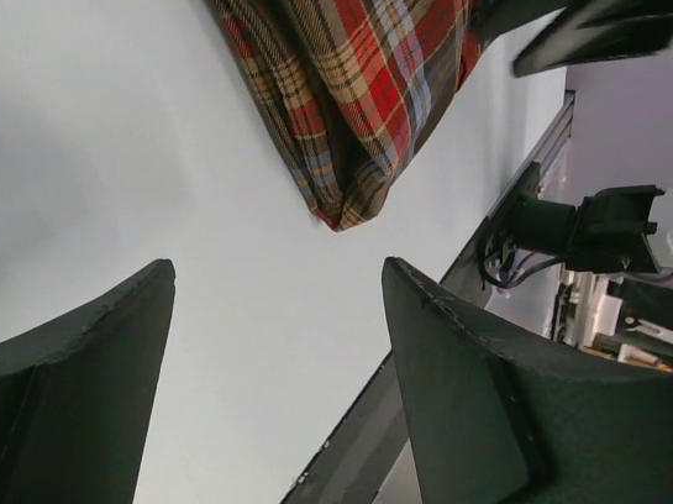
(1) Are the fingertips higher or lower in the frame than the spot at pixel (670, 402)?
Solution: Higher.
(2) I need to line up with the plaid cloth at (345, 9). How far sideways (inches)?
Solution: 1.1 inches right.
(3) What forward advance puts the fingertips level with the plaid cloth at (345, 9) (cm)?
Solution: 9.2 centimetres.
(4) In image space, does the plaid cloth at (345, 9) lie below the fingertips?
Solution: No.
